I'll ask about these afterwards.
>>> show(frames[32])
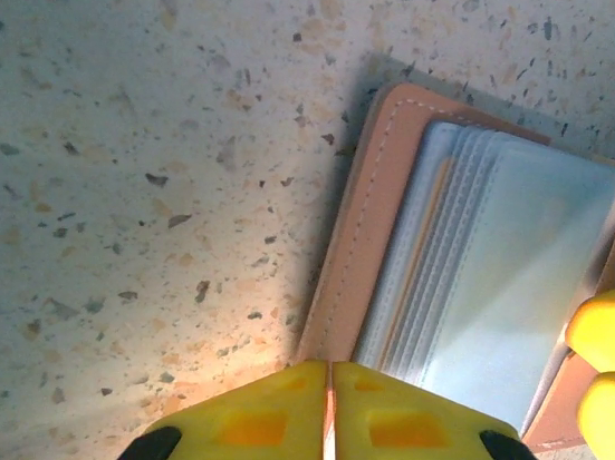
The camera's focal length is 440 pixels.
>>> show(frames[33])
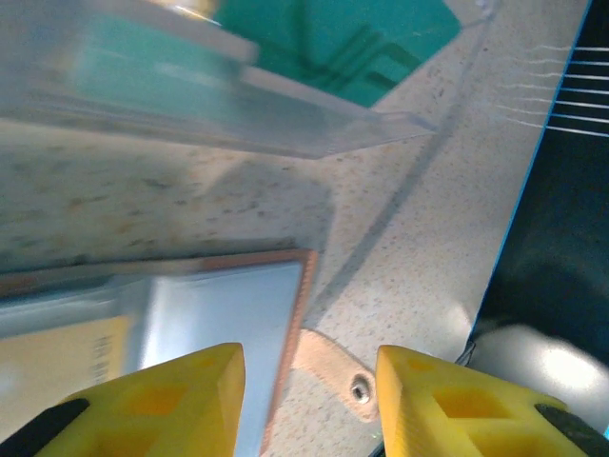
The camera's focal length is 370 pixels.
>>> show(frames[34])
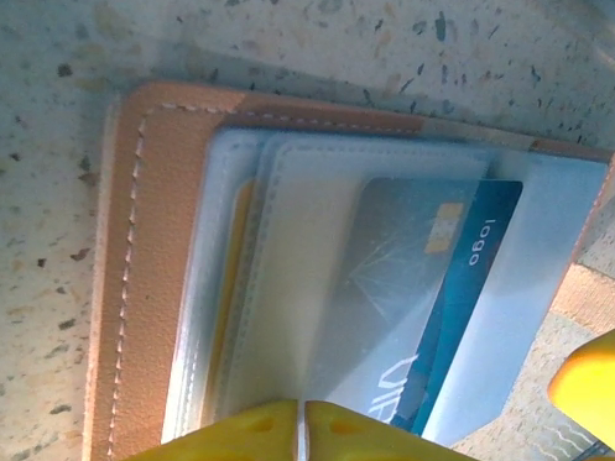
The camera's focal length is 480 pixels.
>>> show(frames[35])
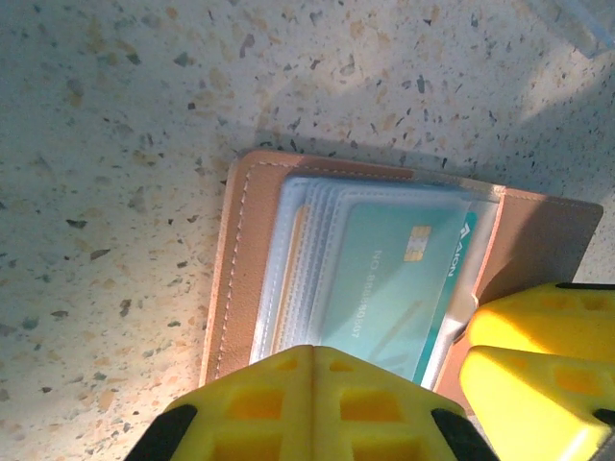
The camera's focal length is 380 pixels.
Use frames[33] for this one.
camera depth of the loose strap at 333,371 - 165 mm
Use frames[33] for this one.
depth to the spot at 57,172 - 80 mm
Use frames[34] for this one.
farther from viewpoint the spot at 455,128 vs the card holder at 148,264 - The spot at 455,128
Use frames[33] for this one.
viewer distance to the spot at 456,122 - 249 mm
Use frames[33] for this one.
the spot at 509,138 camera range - 375 mm
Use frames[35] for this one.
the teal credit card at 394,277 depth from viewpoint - 108 mm
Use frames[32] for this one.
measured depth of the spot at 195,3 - 61 mm
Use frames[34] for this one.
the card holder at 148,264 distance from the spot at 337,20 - 47 mm
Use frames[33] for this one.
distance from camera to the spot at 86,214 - 88 mm
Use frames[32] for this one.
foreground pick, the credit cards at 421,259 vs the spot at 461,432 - The spot at 461,432
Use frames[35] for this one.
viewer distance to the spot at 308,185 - 88 mm
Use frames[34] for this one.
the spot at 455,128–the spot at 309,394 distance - 62 mm
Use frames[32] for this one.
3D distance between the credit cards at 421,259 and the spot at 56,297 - 65 mm
